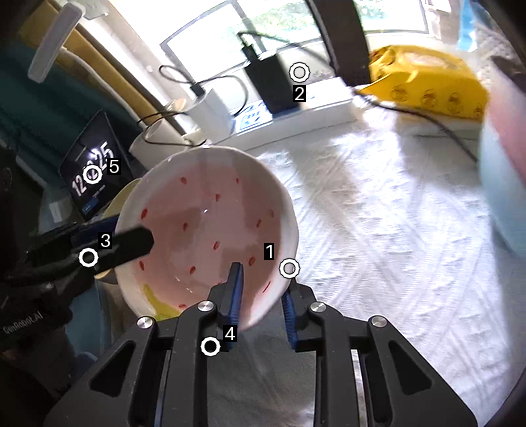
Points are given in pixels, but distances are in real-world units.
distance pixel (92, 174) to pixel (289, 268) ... 46.6cm.
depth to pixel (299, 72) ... 126.9cm.
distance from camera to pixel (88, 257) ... 7.4cm.
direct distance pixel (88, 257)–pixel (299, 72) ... 168.6cm.
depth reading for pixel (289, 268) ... 9.4cm.
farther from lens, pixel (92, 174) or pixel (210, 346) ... Pixel (92, 174).
